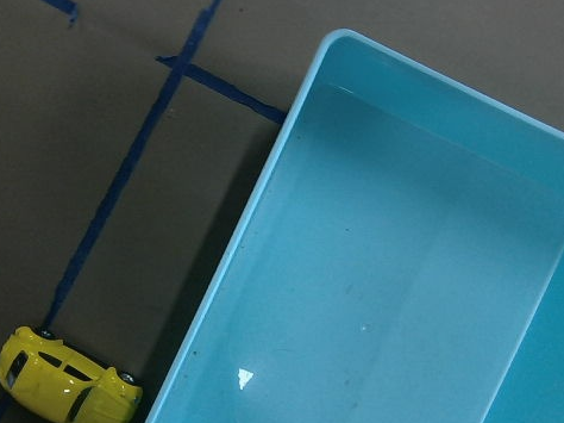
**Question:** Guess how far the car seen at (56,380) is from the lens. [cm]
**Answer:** 37.7 centimetres or so.

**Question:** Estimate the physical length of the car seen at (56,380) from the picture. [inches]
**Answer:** About 4.1 inches.

